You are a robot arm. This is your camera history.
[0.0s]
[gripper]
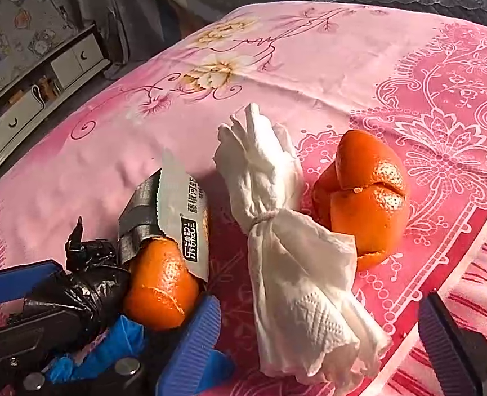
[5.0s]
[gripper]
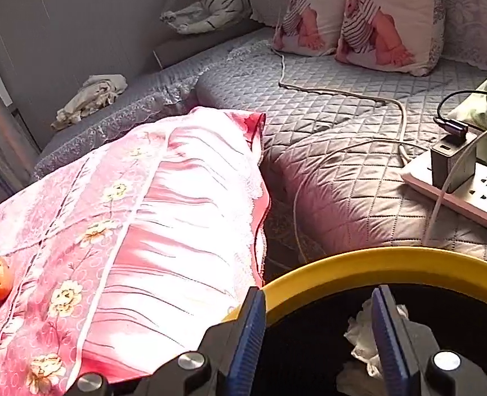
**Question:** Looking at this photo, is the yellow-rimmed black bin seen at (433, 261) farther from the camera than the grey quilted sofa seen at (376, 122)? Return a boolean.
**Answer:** false

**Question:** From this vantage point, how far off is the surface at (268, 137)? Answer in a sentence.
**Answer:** The camera is separated from the surface at (268, 137) by 0.697 m.

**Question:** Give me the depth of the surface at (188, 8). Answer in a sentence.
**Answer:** The picture puts the surface at (188, 8) at a depth of 2.002 m.

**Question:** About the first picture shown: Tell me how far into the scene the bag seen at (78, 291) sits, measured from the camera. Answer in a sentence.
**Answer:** Relative to the camera, the bag seen at (78, 291) sits at a depth of 0.136 m.

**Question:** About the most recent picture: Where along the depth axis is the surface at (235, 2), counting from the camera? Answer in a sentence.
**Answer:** The distance from the camera to the surface at (235, 2) is 2.039 m.

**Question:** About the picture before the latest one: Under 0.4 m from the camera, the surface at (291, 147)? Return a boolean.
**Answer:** true

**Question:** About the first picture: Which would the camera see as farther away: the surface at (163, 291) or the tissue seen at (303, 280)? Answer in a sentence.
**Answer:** Comparing the surface at (163, 291) with the tissue seen at (303, 280), the object at greater depth is the surface at (163, 291).

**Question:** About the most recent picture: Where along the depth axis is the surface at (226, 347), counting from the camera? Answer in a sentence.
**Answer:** Along the camera's viewing axis, the surface at (226, 347) is 0.088 m out.

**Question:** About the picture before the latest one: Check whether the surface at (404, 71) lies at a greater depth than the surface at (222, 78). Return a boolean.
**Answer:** false

